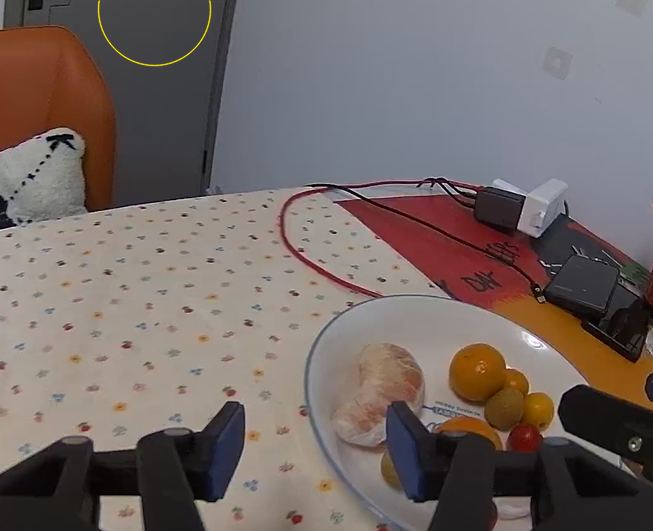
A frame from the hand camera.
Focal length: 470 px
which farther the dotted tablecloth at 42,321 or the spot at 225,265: the spot at 225,265
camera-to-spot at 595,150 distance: 71.3 cm
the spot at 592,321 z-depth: 43.5 cm
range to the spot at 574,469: 8.1 cm
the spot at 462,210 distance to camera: 62.3 cm
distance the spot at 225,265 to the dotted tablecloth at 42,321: 15.9 cm
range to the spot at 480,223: 60.2 cm
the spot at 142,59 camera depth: 154.3 cm
